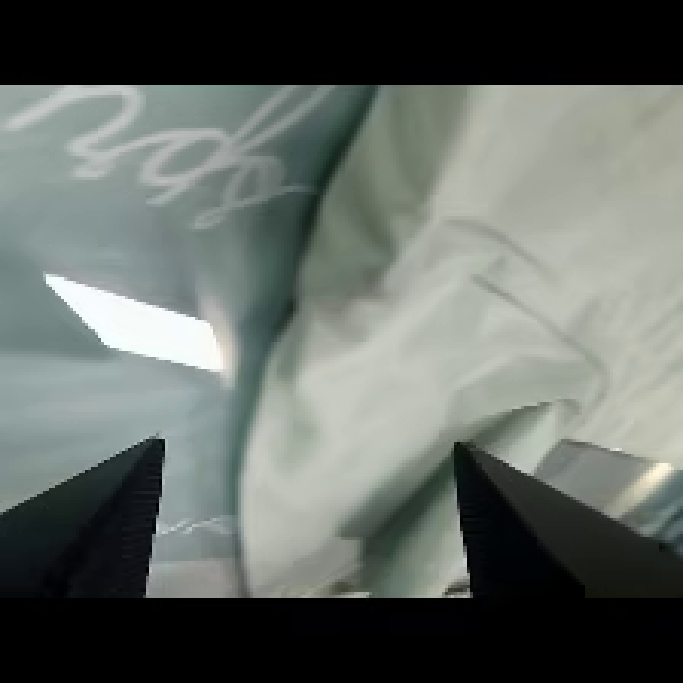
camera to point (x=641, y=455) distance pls 49.2 centimeters
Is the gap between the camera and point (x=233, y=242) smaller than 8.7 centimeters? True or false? false
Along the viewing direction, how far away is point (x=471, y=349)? 26.7 centimeters
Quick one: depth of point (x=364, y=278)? 21.0 centimeters
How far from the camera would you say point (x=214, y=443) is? 23.4 centimeters
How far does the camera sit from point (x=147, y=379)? 19.9 centimeters
